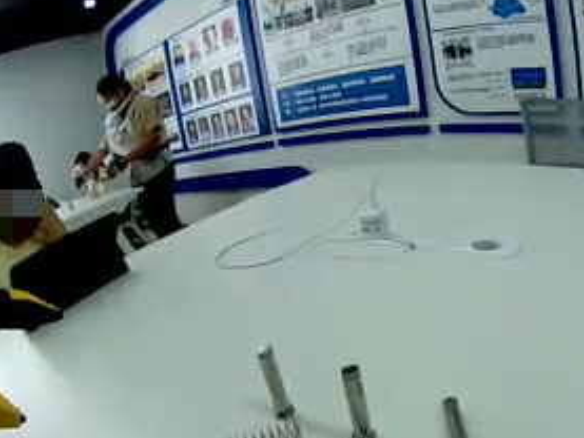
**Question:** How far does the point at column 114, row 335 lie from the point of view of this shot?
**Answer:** Looks like 1.7 feet.

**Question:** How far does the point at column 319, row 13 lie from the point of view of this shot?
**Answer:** Looks like 8.6 feet.

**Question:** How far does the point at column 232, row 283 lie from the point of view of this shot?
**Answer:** Looks like 2.0 feet.

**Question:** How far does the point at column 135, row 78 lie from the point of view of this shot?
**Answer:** Looks like 14.1 feet.

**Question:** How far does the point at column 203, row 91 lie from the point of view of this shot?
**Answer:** Looks like 11.9 feet.

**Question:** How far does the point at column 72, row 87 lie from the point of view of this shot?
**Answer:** Looks like 14.5 feet.

